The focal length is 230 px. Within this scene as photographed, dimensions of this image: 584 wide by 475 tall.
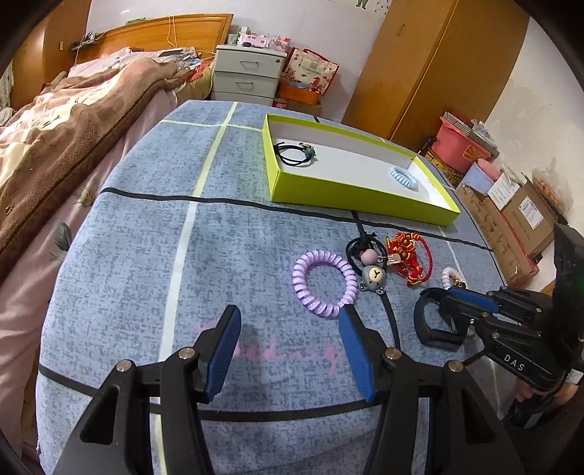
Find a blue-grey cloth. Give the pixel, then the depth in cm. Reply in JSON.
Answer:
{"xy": [145, 255], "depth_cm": 13.7}

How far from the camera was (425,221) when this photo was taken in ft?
0.86

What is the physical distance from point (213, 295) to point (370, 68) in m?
1.79

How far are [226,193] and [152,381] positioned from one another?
0.551 ft

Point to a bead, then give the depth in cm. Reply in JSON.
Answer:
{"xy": [296, 152], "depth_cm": 27.1}

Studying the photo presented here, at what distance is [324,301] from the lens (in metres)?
0.16

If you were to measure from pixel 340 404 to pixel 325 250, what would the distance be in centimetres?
12.0

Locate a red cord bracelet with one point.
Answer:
(410, 259)

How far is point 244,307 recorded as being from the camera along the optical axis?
0.14 meters

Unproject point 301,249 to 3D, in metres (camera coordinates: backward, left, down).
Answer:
(-0.181, -0.010, -0.002)

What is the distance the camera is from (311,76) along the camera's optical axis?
122.1 cm

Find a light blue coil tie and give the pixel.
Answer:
(404, 177)

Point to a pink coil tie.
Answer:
(451, 276)

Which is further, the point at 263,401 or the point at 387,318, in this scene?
the point at 387,318

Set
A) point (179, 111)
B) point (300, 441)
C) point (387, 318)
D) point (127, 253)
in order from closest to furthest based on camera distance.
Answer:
point (300, 441), point (127, 253), point (387, 318), point (179, 111)

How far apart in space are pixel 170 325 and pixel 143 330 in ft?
0.06

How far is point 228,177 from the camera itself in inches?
8.25

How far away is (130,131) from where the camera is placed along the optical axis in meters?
0.41

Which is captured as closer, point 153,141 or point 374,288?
point 374,288

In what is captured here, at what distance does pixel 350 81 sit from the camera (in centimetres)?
136.0

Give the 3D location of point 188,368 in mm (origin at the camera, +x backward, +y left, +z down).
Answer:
(-65, 35, 41)

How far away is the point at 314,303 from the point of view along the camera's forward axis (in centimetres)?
15.0

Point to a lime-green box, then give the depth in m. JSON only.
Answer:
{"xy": [350, 198], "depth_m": 0.212}
